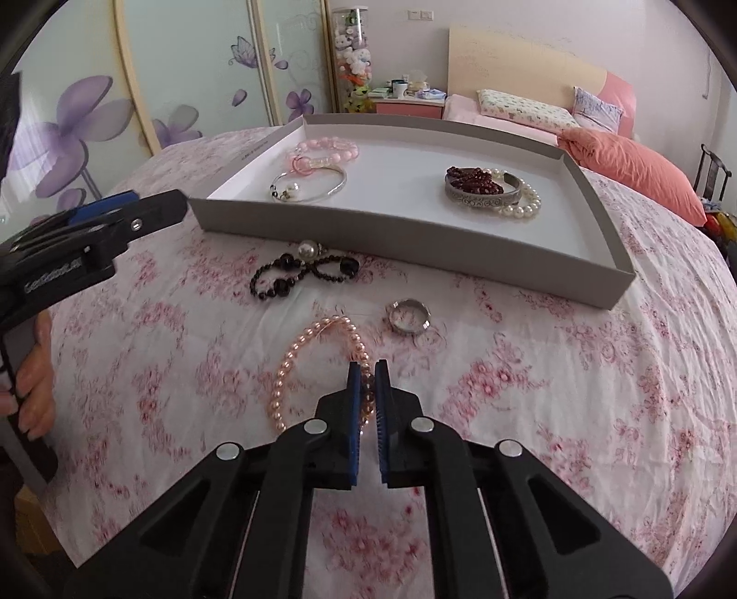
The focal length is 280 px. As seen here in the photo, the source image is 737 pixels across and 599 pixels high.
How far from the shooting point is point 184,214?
4.86 inches

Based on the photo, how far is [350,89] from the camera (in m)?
1.62

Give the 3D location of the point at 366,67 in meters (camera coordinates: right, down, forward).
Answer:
(-0.009, -1.606, 1.490)

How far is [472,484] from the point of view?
1.99 inches

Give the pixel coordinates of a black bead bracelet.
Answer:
[302,272]

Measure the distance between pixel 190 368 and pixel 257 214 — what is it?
4.19 inches

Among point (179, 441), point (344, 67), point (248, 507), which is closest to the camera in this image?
point (248, 507)

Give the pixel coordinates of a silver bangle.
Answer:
(309, 187)

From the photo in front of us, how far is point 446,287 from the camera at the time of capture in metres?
0.16

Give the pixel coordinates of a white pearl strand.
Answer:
(523, 203)

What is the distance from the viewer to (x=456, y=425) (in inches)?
4.31

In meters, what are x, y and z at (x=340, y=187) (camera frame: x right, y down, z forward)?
(-0.024, -0.095, 0.229)

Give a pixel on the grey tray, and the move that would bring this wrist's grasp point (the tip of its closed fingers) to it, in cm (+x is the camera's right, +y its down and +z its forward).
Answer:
[415, 231], offset (2.4, -7.3, 1.7)

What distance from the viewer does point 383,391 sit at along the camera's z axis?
0.10m

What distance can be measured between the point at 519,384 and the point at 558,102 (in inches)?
86.43

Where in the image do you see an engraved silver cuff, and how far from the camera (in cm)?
(482,199), 18.8 cm

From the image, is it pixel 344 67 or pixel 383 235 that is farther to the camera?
pixel 344 67

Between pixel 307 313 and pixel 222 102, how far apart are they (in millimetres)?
1338

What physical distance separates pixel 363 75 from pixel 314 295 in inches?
81.42

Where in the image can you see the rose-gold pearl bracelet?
[313, 360]

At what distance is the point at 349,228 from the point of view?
0.16 m

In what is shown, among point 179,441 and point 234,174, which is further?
point 234,174

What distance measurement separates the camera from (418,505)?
9.0cm
